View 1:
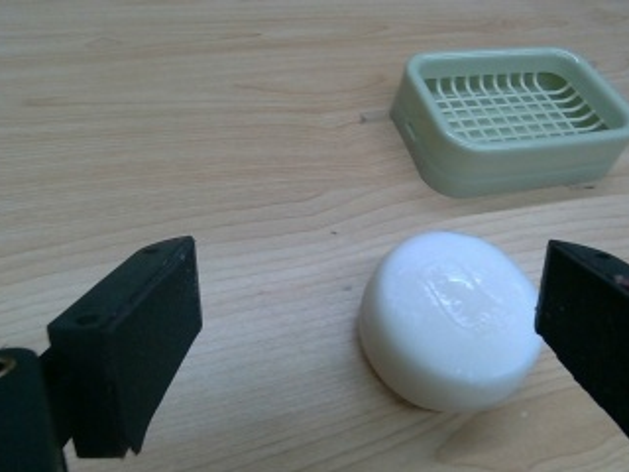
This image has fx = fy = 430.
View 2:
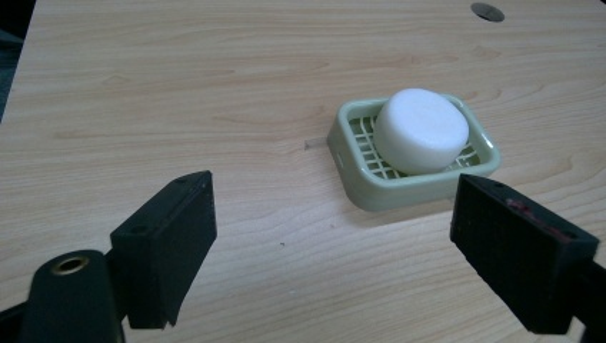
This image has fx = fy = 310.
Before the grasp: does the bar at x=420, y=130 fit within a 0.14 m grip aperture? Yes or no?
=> Yes.
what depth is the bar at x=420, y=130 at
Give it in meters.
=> 0.217
